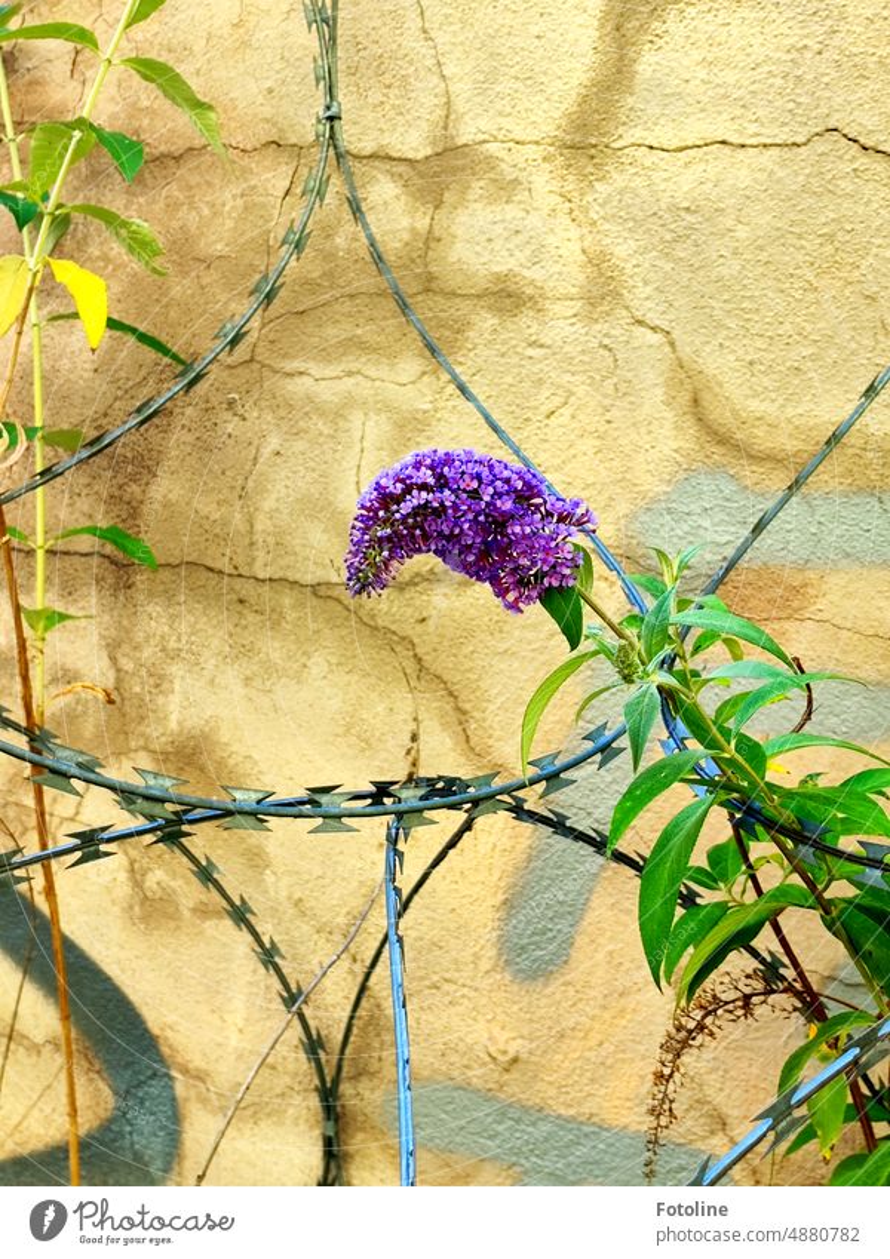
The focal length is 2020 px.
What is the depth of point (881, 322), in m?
1.52
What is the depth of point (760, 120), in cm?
152.0
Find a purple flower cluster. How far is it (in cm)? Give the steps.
Pixel: (467, 527)
Edge pixels: (355, 518), (592, 527)
Apparent span = sqrt((592 - 355)^2 + (527 - 518)^2) = 237 px
Actual span: about 13.4 cm
Distance = focal length * actual span / apparent span = 2020 * 13.4 / 237 = 114.2 cm
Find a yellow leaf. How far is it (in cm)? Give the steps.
Pixel: (85, 297)
Edge pixels: (61, 258), (103, 335)
Apparent span = sqrt((103 - 61)^2 + (335 - 258)^2) = 88 px
Actual span: about 6.2 cm
Distance = focal length * actual span / apparent span = 2020 * 6.2 / 88 = 142.3 cm
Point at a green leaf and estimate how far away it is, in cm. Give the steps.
Pixel: (666, 880)
Edge pixels: (653, 977), (694, 800)
Apparent span = sqrt((694 - 653)^2 + (977 - 800)^2) = 182 px
Actual span: about 10.6 cm
Distance = focal length * actual span / apparent span = 2020 * 10.6 / 182 = 117.6 cm
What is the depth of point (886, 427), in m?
1.52
